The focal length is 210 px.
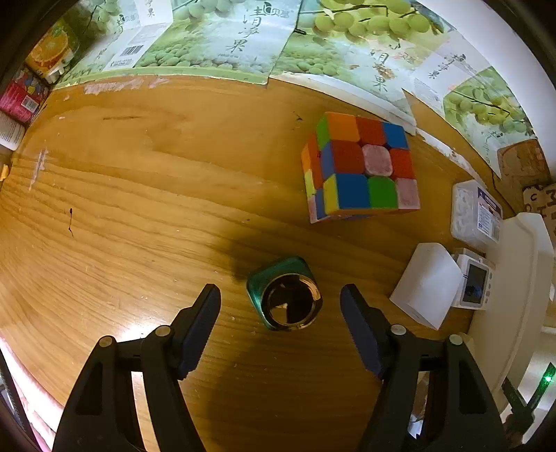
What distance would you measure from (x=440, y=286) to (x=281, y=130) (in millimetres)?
172

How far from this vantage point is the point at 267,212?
0.144 m

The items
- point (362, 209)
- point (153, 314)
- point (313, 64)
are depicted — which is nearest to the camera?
point (362, 209)

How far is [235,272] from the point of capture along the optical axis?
0.458 ft

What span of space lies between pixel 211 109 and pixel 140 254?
0.403 feet

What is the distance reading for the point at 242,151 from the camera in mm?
144

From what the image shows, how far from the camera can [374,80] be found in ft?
0.536

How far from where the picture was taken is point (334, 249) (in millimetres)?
148

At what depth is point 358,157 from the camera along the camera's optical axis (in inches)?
3.85

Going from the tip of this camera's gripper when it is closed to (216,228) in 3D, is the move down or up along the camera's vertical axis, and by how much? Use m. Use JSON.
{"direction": "up", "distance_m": 0.038}

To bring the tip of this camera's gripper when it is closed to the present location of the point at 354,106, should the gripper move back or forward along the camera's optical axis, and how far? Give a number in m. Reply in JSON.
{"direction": "forward", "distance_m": 0.027}

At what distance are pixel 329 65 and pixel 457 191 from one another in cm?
18.0

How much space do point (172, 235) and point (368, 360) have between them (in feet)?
0.449

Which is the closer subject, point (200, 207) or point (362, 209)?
point (362, 209)

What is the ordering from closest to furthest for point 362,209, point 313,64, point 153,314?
point 362,209
point 153,314
point 313,64

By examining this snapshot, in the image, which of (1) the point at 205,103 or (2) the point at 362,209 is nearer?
(2) the point at 362,209

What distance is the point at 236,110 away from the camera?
0.145 meters

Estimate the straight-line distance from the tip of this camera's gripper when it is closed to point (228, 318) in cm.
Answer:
4.2

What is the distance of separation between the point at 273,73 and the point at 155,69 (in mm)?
119

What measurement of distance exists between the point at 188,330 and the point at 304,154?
0.128 m

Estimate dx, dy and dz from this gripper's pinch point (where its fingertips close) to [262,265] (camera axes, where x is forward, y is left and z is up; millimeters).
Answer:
(11, 10, 13)

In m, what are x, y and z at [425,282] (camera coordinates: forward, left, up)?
(0.126, -0.106, -0.036)

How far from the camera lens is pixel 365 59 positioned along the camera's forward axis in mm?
164

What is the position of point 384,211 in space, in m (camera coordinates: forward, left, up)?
(0.105, -0.057, 0.011)

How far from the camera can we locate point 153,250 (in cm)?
13.3

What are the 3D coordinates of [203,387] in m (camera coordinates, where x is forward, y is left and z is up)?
(0.131, 0.060, -0.124)

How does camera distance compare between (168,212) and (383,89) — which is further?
(383,89)
